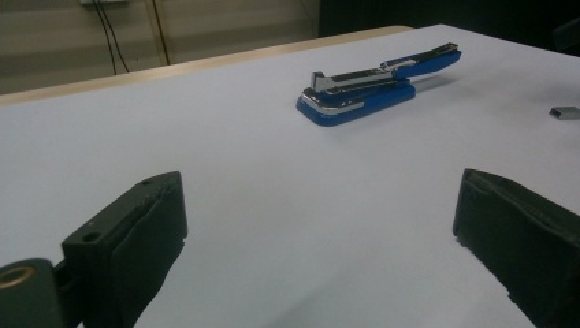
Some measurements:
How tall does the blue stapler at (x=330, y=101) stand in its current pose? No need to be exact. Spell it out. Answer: four centimetres
